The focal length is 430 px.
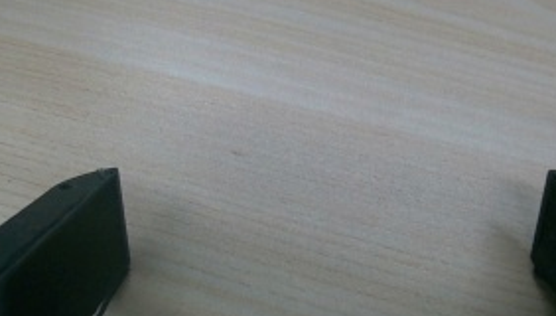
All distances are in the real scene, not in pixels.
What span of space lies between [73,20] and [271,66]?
0.065 m

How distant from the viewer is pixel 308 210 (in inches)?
4.17

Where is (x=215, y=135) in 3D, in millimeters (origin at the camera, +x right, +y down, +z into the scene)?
(-17, -6, 116)

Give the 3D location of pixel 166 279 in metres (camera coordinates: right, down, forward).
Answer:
(-0.026, 0.028, 0.100)

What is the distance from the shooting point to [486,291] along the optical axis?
9.6cm

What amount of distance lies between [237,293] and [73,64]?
0.083m

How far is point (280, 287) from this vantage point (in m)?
0.098

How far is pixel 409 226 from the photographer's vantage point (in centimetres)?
10.4

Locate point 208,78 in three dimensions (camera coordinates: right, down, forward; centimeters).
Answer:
(-2.0, -2.3, 12.5)

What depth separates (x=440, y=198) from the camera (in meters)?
0.106

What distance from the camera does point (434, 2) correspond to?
0.135 m

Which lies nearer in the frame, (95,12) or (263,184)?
(263,184)

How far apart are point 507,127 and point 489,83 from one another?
0.014 m

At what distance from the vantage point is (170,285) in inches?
3.91

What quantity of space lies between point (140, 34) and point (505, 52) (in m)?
0.111

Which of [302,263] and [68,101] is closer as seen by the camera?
[302,263]

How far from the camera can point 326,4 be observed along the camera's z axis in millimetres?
136

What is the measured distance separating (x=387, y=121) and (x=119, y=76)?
3.07 inches

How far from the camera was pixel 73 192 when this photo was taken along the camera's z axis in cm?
7.4

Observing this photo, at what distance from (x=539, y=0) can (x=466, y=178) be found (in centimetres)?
7.1

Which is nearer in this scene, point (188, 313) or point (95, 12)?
point (188, 313)
